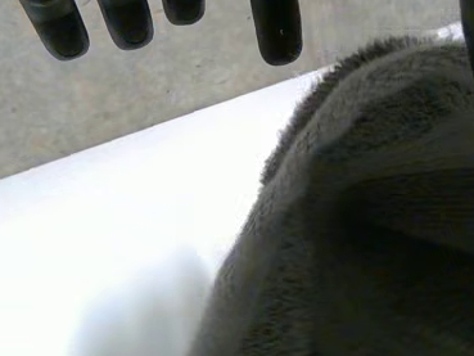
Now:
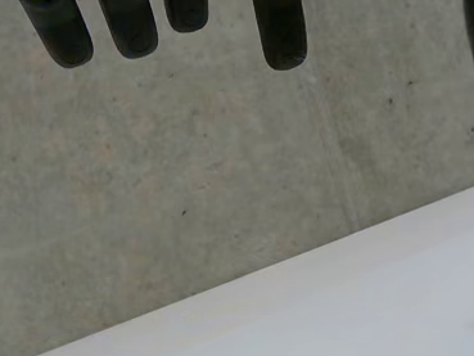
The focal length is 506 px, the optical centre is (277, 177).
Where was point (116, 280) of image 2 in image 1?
[71, 108]
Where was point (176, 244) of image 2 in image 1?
[134, 72]
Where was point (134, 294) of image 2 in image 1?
[91, 123]
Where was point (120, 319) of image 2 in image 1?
[77, 147]
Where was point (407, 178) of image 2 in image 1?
[379, 13]
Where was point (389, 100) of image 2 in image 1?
out of view
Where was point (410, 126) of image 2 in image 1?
out of view
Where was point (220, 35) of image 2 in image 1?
out of view
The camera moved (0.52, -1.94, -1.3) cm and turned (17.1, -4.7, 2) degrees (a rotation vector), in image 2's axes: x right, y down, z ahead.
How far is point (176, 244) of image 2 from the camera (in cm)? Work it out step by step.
In image 1: (134, 72)
Lens distortion: small
Without the rotation = (134, 72) rotated by (-17.1, 4.7, -2) degrees = (179, 229)
Disparity in y = 229 - 244 = -15 px
Pixels from centre = 229 - 177 = 52 px
Depth = (focal length · move down - pixels from centre · move ahead) / disparity = (506 · (-1.94) - 52 · (-1.3)) / (-15) = (-981.64 - (-67.6)) / (-15) = -914.04 / (-15) = 60.9 cm
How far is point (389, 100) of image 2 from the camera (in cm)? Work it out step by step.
In image 1: out of view, so can't triangulate
Estimated depth ≈ 68.3 cm
